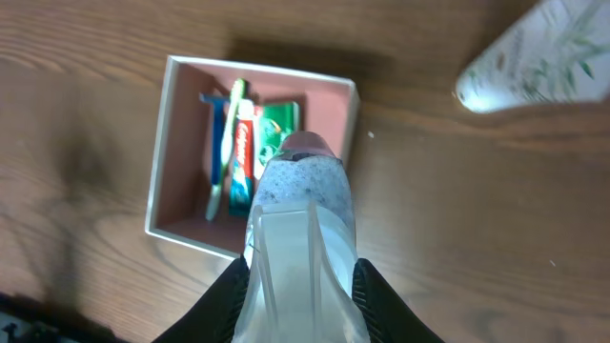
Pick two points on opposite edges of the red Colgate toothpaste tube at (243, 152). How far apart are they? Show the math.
Actual size ≈ 14.5 cm
Edges: (240, 215), (247, 100)
Size in the image = √((247 − 240)² + (215 − 100)²) = 115 px
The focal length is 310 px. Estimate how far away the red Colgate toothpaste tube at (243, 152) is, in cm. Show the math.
Depth = focal length × actual size ÷ size in the image = 310 × 14.5 ÷ 115 = 39.1 cm
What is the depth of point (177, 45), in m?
0.413
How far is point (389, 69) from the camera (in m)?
0.351
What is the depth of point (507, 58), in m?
0.206
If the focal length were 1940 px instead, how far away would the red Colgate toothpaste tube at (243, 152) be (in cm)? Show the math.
Depth = focal length × actual size ÷ size in the image = 1940 × 14.5 ÷ 115 = 244.6 cm
